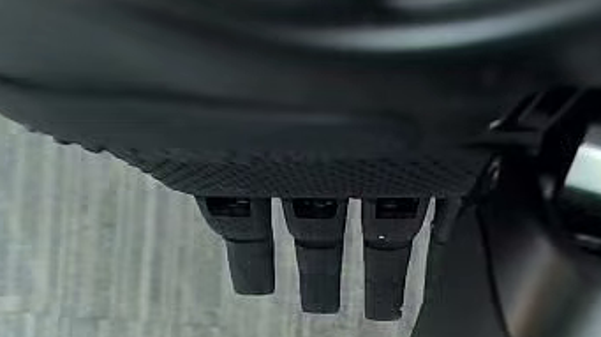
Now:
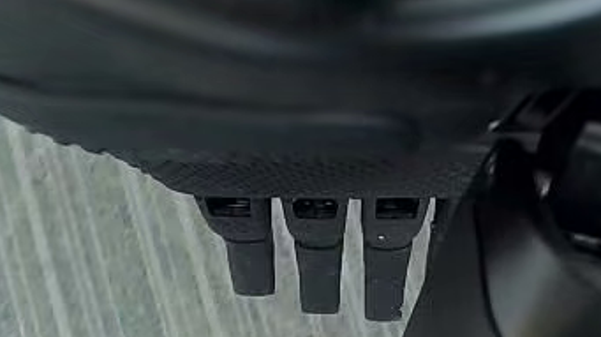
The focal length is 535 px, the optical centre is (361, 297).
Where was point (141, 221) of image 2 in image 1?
hidden
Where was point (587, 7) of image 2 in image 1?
on the gripper
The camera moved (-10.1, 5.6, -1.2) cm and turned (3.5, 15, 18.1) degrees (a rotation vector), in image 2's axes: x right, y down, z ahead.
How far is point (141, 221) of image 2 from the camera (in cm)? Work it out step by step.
In image 1: hidden, so can't triangulate
Depth by eye ≈ 60.1 cm
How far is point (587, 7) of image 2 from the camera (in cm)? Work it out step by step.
In image 1: it moves with the camera, so can't triangulate
Depth by eye ≈ 4.6 cm
